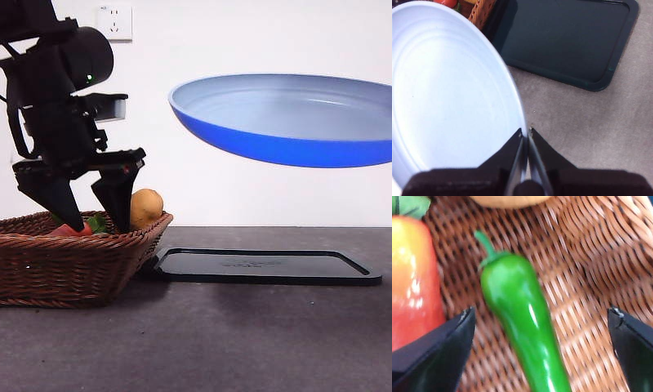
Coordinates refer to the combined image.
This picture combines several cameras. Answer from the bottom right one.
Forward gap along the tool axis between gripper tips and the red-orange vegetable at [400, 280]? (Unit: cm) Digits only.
1.3

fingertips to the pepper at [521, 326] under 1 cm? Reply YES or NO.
NO

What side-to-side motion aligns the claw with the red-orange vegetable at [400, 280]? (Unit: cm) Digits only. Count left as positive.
7.5

